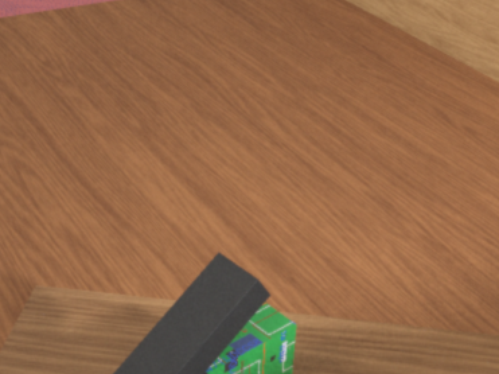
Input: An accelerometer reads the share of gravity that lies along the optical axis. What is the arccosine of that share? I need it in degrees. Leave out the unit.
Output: 60
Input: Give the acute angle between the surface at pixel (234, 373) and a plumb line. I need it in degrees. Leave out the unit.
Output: 0
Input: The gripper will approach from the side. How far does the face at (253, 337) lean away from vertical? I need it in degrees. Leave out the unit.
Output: 90
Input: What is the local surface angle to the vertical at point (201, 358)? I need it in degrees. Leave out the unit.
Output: 1
